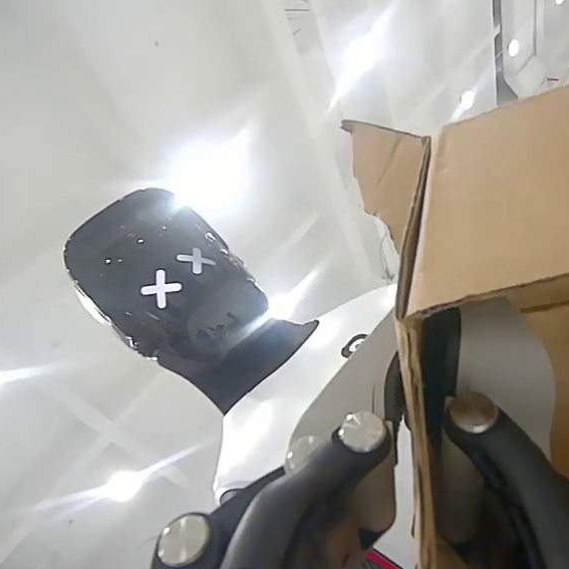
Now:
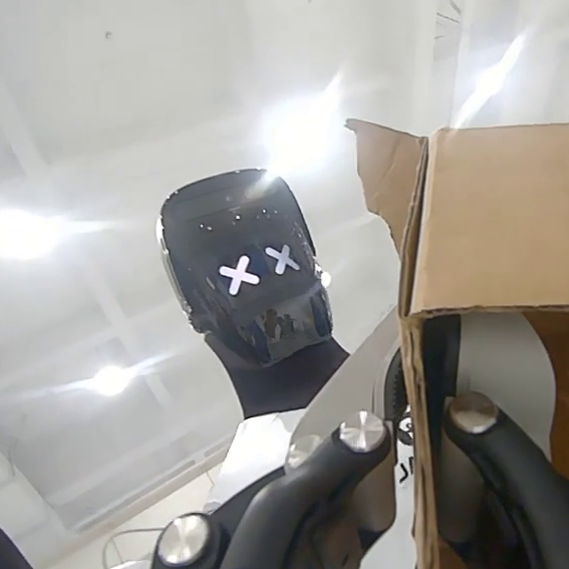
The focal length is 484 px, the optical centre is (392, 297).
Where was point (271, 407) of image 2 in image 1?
[239, 395]
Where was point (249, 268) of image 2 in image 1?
[168, 279]
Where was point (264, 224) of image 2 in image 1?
[168, 237]
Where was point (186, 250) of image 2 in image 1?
[104, 288]
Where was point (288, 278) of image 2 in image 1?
[208, 274]
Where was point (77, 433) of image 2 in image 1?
[113, 543]
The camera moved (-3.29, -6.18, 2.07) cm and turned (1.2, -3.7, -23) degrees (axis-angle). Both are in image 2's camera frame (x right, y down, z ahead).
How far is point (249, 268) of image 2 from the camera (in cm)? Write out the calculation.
In image 1: (168, 279)
Lens distortion: small
Corrected for the turn = (168, 279) rotated by (-1.2, 3.7, 23) degrees = (226, 212)
Disparity in y = 212 - 268 = -56 px
Pixels from centre = 212 - 297 = -85 px
Depth = (focal length * move down - pixels from centre * move ahead) / disparity = (484 * (-6.18) - (-85) * 2.07) / (-56) = (-2991.12 - (-175.95)) / (-56) = -2815.17 / (-56) = 50.3 cm
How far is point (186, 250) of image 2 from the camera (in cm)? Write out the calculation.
In image 1: (104, 288)
Lens distortion: too large to triangulate
Depth ≈ 48.4 cm
